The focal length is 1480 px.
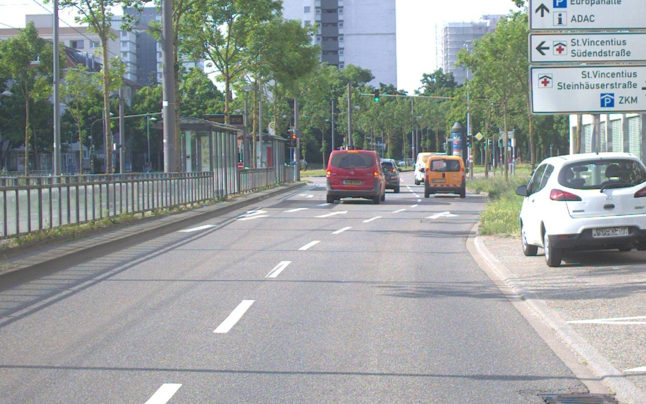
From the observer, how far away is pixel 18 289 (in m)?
16.9

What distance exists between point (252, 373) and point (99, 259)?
450 inches

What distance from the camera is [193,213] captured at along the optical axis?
117 feet

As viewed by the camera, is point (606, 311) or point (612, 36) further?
point (612, 36)

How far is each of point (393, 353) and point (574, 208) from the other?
8540 millimetres

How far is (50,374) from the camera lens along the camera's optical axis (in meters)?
10.6

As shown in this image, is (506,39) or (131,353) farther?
(506,39)

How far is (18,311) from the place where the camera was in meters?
14.6

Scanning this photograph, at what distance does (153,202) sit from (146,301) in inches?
658

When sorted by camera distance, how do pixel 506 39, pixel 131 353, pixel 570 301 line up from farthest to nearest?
1. pixel 506 39
2. pixel 570 301
3. pixel 131 353

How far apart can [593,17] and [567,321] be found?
662 inches

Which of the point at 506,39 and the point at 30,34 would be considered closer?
the point at 506,39

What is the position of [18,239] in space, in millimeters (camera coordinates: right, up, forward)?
(-4277, -520, 20877)

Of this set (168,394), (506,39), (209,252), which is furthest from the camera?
(506,39)

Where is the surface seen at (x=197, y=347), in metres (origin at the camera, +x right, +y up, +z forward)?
(-1.01, -1.17, 12.05)

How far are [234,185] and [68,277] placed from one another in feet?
101

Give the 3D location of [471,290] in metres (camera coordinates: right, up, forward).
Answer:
(1.76, -1.04, 17.58)

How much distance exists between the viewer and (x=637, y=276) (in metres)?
18.0

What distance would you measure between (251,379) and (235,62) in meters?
59.0

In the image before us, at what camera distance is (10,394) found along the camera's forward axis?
9.67 m

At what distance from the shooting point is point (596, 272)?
18969 mm

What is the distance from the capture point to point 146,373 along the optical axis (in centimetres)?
1065

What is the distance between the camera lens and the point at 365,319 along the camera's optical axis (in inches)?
558
